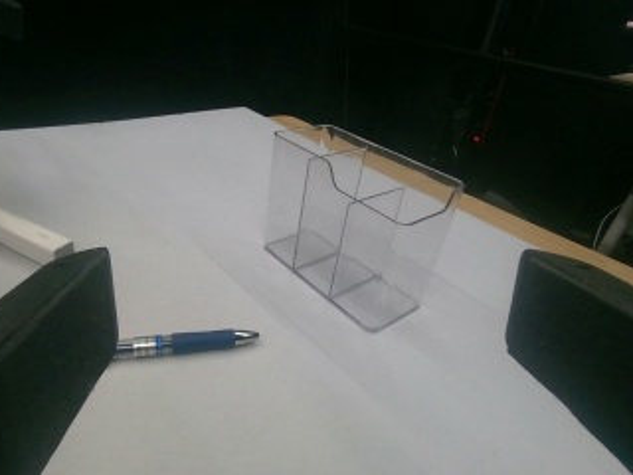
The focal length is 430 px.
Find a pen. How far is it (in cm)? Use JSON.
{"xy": [184, 343], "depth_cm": 25.4}
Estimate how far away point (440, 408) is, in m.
0.243
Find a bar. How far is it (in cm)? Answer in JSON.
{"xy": [20, 232], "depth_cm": 31.6}
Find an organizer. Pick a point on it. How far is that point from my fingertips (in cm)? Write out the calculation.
Where the fingertips would meet: pixel (297, 262), depth: about 11.2 cm
Organizer: pixel (359, 228), depth: about 26.9 cm
Forward = object depth - fingertip depth = 26.9 - 11.2 = 15.7 cm
Right of the fingertips: about 5.1 cm
Down from the fingertips: about -1.2 cm
Total distance = sqrt(forward^2 + right^2 + down^2) = sqrt(15.7^2 + 5.1^2 + (-1.2)^2) = 16.6 cm
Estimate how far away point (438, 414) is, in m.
0.239
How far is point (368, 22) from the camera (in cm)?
158.1
